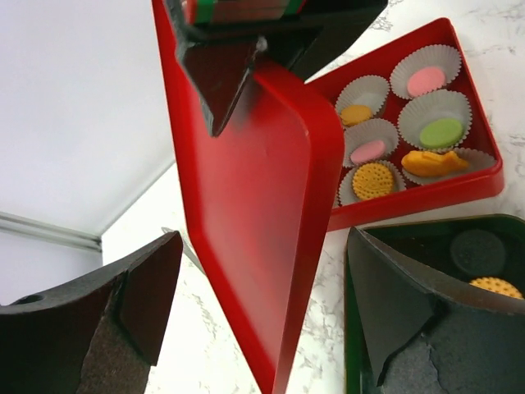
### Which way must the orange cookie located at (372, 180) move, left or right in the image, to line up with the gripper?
Left

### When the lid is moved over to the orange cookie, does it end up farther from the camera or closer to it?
Farther

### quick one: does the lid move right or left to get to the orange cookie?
Right

